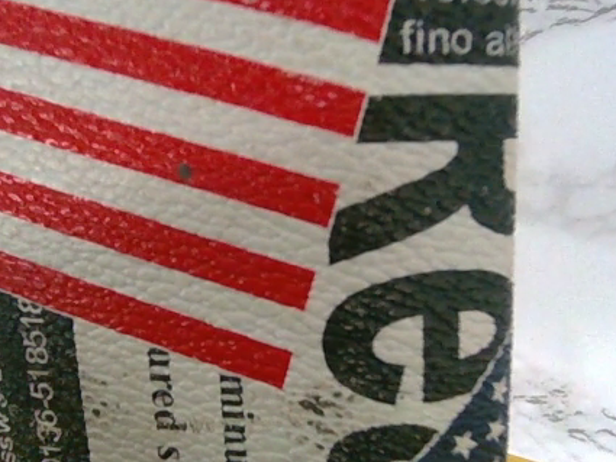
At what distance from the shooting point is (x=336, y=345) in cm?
5.8

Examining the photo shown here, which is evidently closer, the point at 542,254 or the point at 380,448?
the point at 380,448

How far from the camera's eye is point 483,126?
5.5 cm

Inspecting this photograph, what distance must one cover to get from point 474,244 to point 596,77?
114 millimetres

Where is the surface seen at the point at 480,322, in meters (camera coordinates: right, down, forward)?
(0.017, 0.009, 0.058)

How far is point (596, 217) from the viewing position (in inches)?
5.85

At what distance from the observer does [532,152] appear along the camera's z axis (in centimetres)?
15.1

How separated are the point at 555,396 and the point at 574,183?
0.06m

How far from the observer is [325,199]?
0.181 ft

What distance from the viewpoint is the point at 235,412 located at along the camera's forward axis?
2.29 inches

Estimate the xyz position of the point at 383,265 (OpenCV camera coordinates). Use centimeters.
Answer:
(0.7, 0.3, 5.7)

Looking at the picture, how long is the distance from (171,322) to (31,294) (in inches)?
0.60

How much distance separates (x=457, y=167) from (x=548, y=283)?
4.22 inches

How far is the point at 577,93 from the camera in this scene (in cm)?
15.0

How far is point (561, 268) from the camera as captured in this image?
15.0 cm

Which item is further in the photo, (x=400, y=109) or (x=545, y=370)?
(x=545, y=370)

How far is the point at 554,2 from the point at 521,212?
0.05 meters

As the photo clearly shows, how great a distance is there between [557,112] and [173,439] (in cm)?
13.1

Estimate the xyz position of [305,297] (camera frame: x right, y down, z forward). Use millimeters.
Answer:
(0, 7, 57)

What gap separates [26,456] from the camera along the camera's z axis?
5.9 cm
